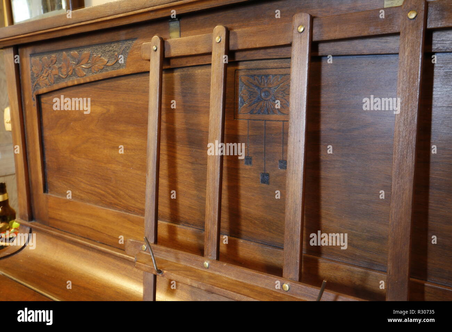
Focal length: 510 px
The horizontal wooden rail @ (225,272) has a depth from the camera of 76 centimetres.
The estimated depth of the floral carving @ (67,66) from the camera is 103 centimetres.
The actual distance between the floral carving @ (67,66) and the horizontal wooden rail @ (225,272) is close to 55 centimetres.
